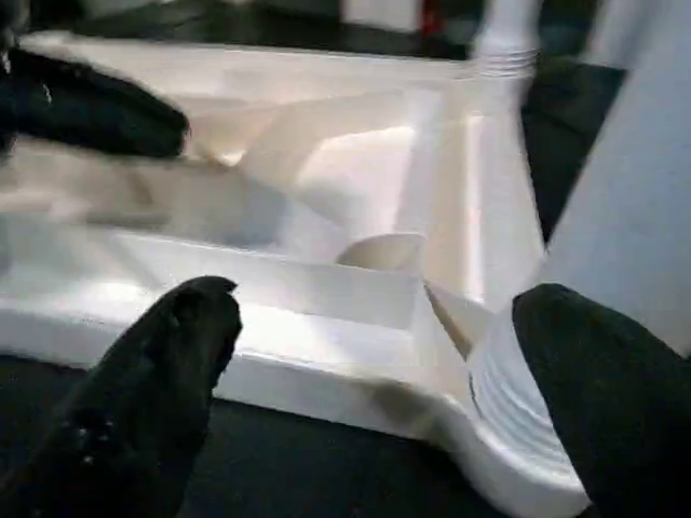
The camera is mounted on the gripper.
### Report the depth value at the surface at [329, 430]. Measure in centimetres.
21.3 centimetres

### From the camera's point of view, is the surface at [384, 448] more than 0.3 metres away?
nope

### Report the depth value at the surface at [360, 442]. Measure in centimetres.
20.8 centimetres

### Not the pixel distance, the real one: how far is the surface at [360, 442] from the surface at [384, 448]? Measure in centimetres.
1.2 centimetres

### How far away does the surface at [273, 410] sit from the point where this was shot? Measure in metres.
0.221 metres

